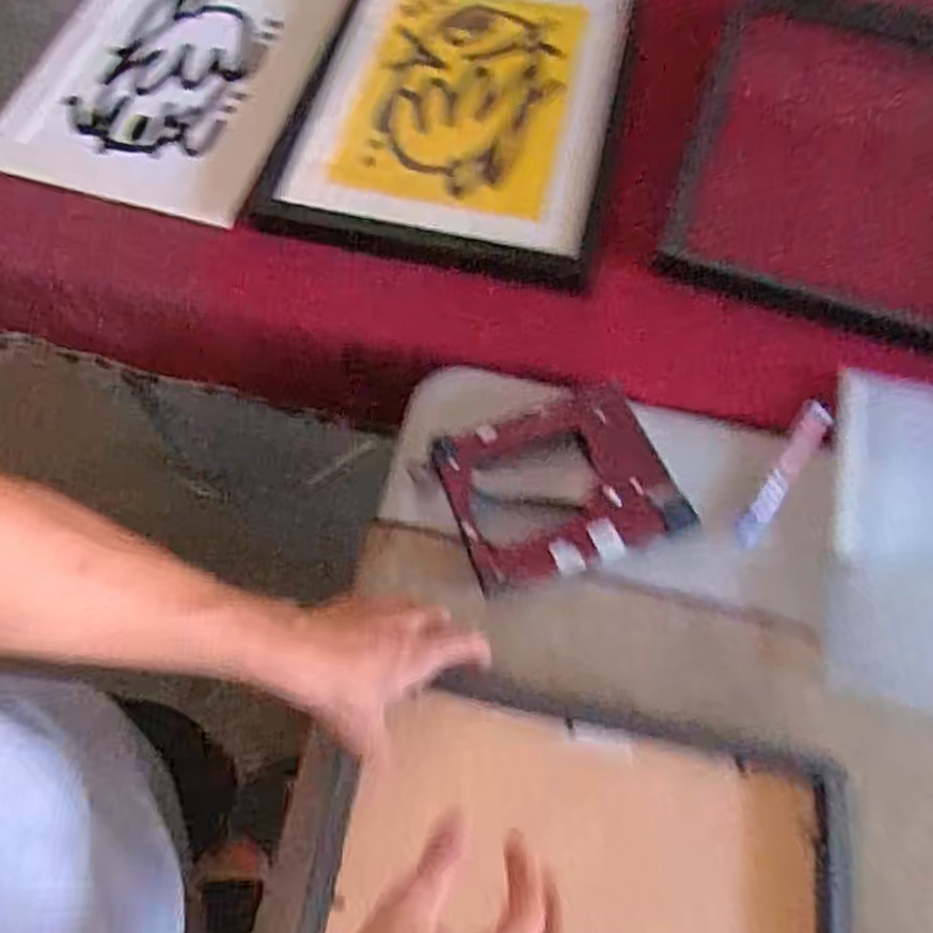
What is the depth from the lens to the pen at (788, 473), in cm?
60.7
